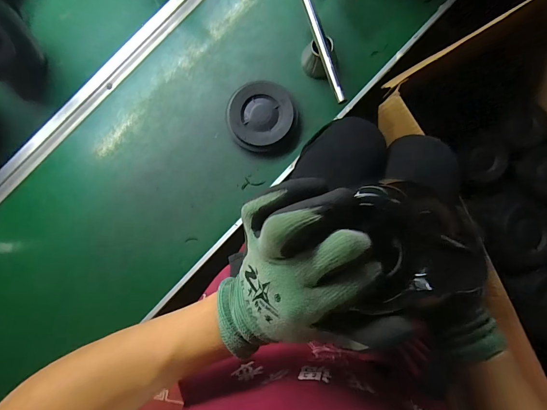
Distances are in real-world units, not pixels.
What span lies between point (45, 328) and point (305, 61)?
65.2 centimetres

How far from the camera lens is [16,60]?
553 mm

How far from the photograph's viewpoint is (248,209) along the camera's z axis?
0.213 meters

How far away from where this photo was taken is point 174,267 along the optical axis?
1.896ft

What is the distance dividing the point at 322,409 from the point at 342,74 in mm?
531

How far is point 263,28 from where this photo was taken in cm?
58.8

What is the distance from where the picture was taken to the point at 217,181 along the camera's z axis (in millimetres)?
576

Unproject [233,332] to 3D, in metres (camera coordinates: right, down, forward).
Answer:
(-0.031, 0.098, 0.249)

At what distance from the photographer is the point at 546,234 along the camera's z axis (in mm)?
573

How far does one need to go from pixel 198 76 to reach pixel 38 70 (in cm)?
28.8

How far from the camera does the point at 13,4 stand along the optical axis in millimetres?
580

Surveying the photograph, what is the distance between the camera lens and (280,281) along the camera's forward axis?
205mm

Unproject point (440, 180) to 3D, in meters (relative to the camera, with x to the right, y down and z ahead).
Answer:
(0.240, -0.036, 0.467)

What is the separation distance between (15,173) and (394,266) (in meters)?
0.659

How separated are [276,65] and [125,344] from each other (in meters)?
0.494

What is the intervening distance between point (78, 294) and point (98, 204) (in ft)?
0.524

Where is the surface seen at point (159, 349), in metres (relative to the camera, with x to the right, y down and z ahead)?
(-0.090, 0.114, 0.257)

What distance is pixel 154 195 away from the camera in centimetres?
57.7
